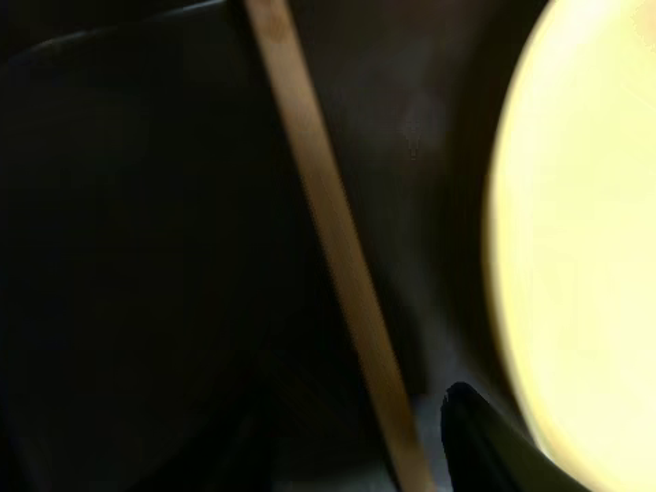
[request] please estimate depth for the spot at pixel 238,271
(in centimetres) Number only.
[reply] 9.9
[request] Depth to the spot at pixel 43,171, please. (in centimetres) Number only.
[reply] 9.7
[request] camera to the spot at pixel 392,96 distance pls
(in centimetres) Number only.
[reply] 10.6
[request] What is the depth value of the spot at pixel 297,159, in centimetres? Number only.
[reply] 10.1
